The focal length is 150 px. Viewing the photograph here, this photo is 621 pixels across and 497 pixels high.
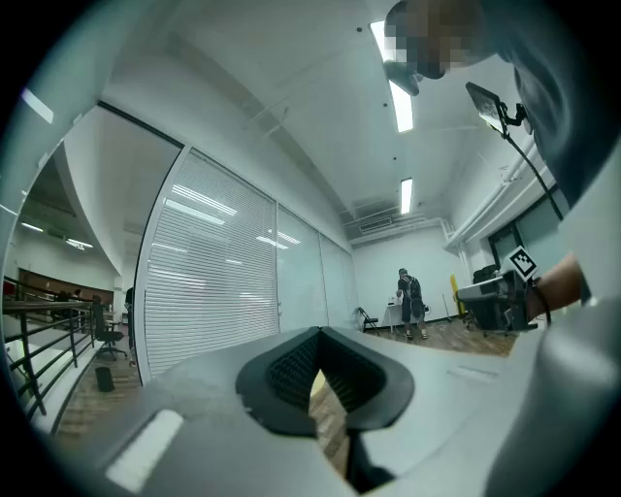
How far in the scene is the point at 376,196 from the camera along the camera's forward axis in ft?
11.466

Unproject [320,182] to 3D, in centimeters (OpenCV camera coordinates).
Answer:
(18.5, -146.8, 302.2)

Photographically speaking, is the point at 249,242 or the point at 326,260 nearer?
the point at 249,242

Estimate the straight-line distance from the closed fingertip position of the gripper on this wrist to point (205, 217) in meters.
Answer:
1.278

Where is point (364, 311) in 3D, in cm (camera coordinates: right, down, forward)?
(158.6, 188.9, 412.5)

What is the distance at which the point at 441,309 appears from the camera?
3229mm

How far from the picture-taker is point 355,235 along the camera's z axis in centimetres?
450.4

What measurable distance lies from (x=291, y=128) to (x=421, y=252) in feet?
14.688

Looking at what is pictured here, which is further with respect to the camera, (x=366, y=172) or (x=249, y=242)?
(x=366, y=172)

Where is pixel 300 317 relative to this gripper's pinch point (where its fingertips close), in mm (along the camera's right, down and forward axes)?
(-158, 818, 1639)

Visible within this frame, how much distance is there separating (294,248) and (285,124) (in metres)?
1.817

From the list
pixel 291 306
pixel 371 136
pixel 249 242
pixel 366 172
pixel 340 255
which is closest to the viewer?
pixel 249 242

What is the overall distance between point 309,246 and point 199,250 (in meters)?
1.656

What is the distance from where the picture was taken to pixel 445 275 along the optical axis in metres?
3.345

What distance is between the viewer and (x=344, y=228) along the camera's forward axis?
4518mm

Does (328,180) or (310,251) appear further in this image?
(328,180)

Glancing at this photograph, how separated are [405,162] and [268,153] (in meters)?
2.648

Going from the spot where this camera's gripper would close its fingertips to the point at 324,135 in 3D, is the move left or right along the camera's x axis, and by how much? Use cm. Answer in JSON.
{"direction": "right", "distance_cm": 18.5}

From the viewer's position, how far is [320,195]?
11.048 feet

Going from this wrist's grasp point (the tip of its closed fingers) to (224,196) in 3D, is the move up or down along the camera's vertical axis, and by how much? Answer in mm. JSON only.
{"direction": "up", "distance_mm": 541}

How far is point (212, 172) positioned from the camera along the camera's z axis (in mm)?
1107

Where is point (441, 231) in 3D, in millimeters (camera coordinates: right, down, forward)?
(3926, -536, 3565)

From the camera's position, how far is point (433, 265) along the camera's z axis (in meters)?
3.558

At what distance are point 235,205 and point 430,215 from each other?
4878mm

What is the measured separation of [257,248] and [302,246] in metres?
0.857

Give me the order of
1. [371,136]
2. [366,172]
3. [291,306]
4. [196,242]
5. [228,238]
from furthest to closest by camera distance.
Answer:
[366,172] → [371,136] → [291,306] → [228,238] → [196,242]

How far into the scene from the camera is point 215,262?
102.5 cm
